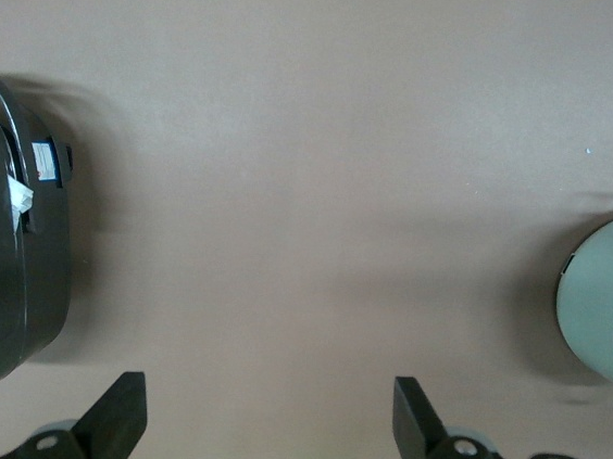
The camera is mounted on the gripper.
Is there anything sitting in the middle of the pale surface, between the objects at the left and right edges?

No, the middle of the surface is empty.

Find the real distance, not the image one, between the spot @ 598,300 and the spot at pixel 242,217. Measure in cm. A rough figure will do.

47

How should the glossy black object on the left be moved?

Hold it firmly by its sturdy sides and avoid pressing on the latch area at its front.

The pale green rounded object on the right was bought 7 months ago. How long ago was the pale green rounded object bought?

7 months ago

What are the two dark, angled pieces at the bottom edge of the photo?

The gripper's fingers

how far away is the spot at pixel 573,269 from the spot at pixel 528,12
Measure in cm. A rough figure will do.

35

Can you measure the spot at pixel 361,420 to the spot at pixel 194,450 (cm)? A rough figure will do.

27

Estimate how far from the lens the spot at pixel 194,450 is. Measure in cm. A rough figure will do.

65

